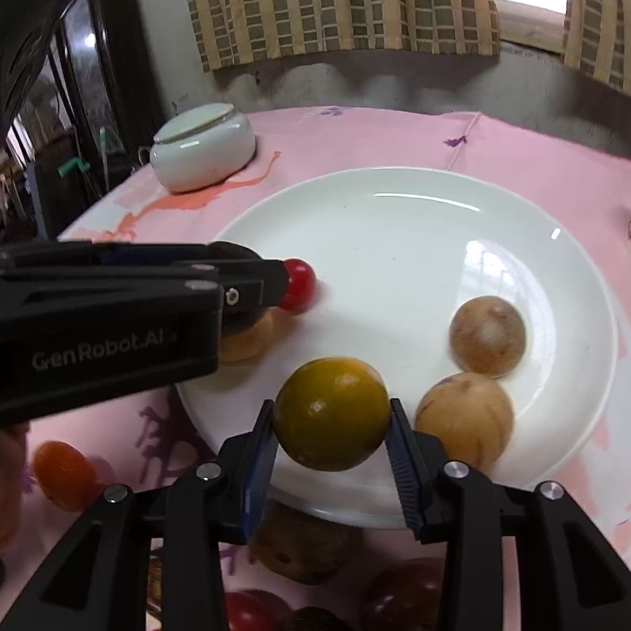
The real-world width of the yellow-green orange at [330, 416] is close to 38 millimeters.
From the viewpoint of this photo, the white plate at [398, 245] is 225 millimeters away.
Measured from the camera, the yellow-green orange at [330, 416] is 94 millimeters away.
From where the picture was taken, the orange tomato at [78, 491] is about 122 millimeters away.
